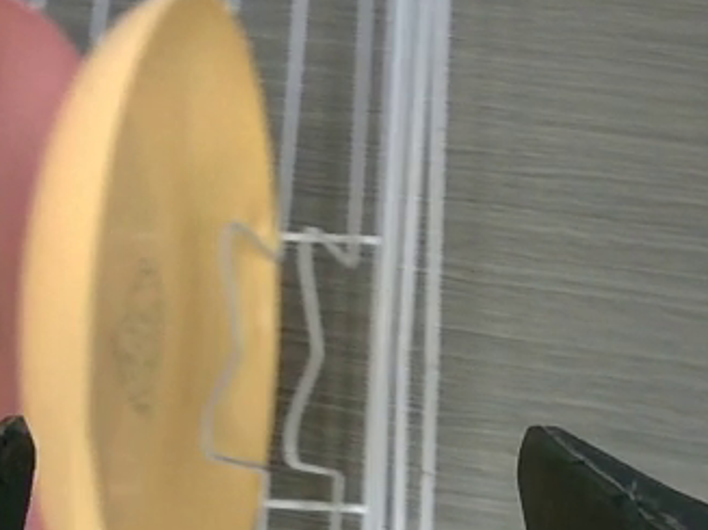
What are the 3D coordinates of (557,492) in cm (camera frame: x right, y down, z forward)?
(3.1, 3.5, 12.8)

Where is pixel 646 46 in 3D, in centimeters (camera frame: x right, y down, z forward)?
(13.1, -9.8, 40.1)

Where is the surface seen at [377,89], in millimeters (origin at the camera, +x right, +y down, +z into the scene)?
(10, -79, 396)

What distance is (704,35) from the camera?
40.2 cm

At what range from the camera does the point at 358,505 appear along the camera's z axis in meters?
0.349

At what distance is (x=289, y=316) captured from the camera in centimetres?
36.9

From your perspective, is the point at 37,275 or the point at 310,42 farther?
the point at 310,42

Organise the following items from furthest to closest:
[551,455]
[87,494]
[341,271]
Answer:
1. [341,271]
2. [87,494]
3. [551,455]

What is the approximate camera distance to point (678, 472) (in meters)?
0.352

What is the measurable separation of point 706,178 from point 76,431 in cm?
30.7

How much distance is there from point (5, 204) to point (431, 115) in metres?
0.193

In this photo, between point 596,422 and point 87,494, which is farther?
point 596,422

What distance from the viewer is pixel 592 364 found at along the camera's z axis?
1.193 ft

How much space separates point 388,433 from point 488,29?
0.191 meters

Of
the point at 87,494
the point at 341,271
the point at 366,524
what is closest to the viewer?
the point at 87,494

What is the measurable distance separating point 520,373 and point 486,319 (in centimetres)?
2.7

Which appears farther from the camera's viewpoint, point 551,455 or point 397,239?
point 397,239

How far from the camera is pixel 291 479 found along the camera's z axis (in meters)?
0.351

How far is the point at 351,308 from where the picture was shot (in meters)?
0.370

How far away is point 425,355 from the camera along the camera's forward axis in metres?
0.365

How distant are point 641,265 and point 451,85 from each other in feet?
0.381

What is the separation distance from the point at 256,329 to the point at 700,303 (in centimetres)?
19.1

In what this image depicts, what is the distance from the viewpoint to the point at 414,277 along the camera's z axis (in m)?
0.374
